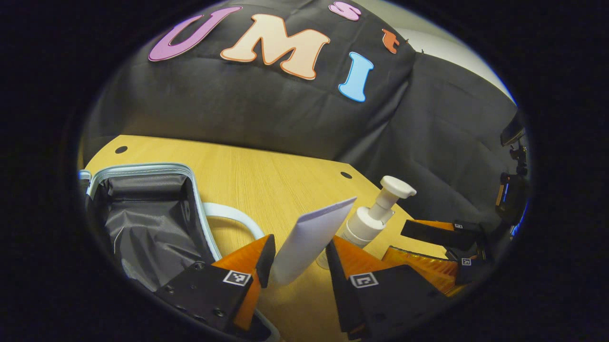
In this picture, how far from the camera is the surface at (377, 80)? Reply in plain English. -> Roughly 523mm from the viewpoint.
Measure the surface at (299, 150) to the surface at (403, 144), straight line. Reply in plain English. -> Around 528mm.
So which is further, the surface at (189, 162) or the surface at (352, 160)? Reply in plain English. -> It would be the surface at (352, 160).
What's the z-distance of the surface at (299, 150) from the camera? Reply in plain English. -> Its depth is about 581mm.
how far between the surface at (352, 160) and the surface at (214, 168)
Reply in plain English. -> 591mm or so.
